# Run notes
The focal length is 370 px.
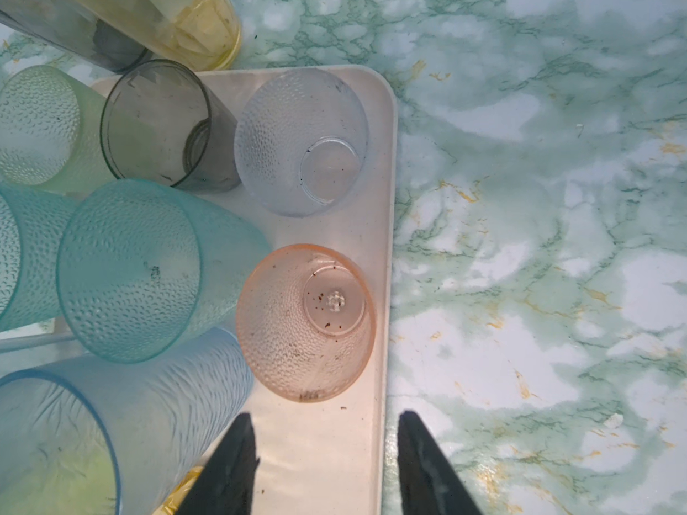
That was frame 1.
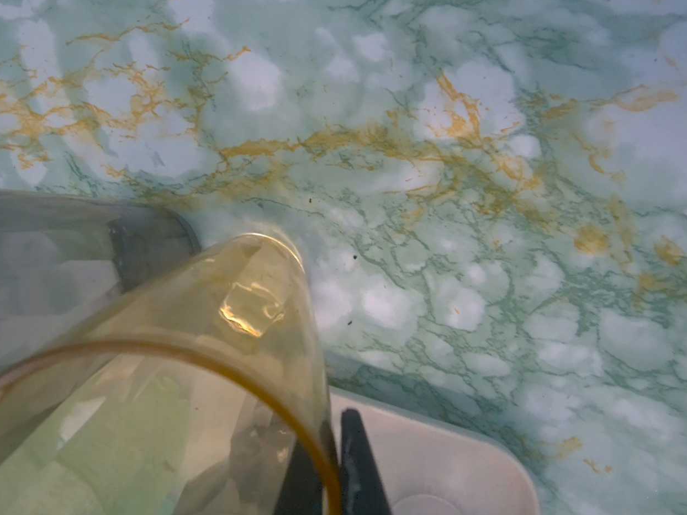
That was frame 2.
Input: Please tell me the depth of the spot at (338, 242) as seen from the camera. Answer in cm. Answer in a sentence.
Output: The z-distance from the camera to the spot at (338, 242) is 20.7 cm.
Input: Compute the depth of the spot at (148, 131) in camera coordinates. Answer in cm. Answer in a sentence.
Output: The spot at (148, 131) has a depth from the camera of 20.9 cm.
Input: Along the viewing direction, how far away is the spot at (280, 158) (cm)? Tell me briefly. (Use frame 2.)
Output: The spot at (280, 158) is at a depth of 20.2 cm.
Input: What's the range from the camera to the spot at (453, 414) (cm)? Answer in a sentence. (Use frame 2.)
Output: From the lens, the spot at (453, 414) is about 21.5 cm away.
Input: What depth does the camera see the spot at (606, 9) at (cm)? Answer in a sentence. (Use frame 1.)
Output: The z-distance from the camera to the spot at (606, 9) is 23.4 cm.
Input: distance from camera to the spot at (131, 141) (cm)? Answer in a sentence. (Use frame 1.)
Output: The spot at (131, 141) has a depth from the camera of 22.7 cm.
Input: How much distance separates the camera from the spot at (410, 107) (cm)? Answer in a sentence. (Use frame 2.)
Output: The picture puts the spot at (410, 107) at a depth of 19.0 cm.
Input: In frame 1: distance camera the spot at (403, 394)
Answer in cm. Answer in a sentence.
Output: From where the picture was taken, the spot at (403, 394) is about 26.3 cm away.
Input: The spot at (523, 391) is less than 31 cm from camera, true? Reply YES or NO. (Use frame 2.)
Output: YES
